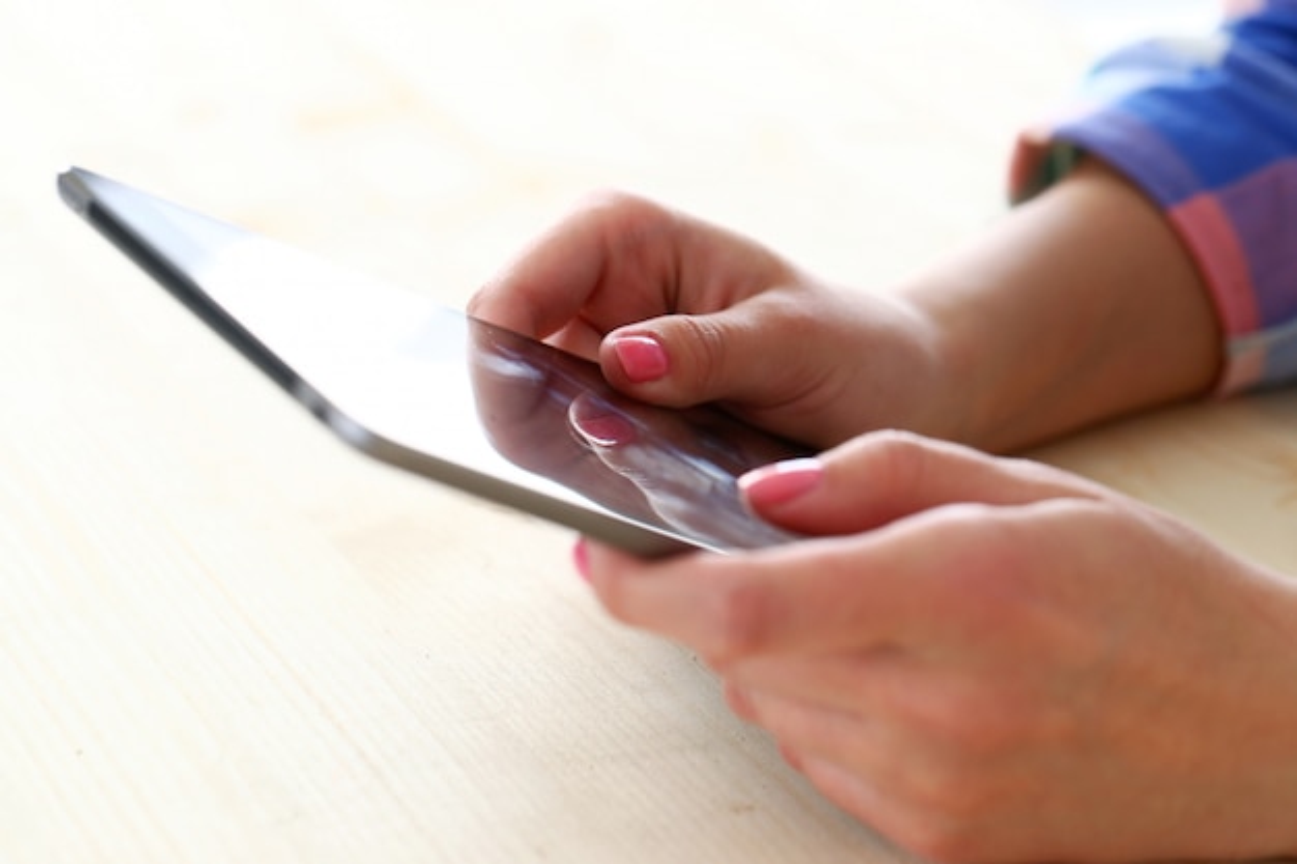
Prompt: is the tablet computer at pixel 450,386 behind the point at 1005,411 depth-wise
Response: No

Prompt: is the point at 1016,301 behind the point at 1080,595 depth-wise
Response: Yes

Prompt: Work out how far the point at 1167,442 is from the camera's viewpoint. Reply in plain English.
Response: Somewhere near 67.3 centimeters.

Prompt: Between the point at 1167,442 and the point at 1080,595, what's the distance? Reply in plain English.
Response: That's roughly 19.4 centimeters.

